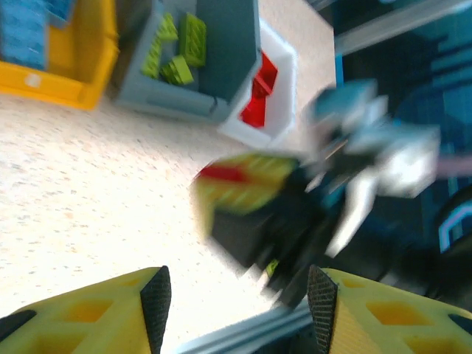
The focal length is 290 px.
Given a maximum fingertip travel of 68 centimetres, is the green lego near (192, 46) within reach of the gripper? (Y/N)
Y

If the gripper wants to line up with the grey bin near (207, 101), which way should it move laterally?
left

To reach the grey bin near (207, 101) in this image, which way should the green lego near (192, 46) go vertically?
down

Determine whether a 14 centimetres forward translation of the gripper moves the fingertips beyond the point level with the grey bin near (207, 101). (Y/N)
N

